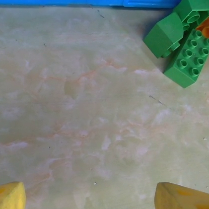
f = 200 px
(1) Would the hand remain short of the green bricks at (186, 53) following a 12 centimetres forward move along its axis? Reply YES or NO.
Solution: YES
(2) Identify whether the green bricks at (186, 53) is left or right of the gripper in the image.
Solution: Right, I think.
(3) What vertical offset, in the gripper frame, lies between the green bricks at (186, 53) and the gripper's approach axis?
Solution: That's 3.0 centimetres up, gripper frame.
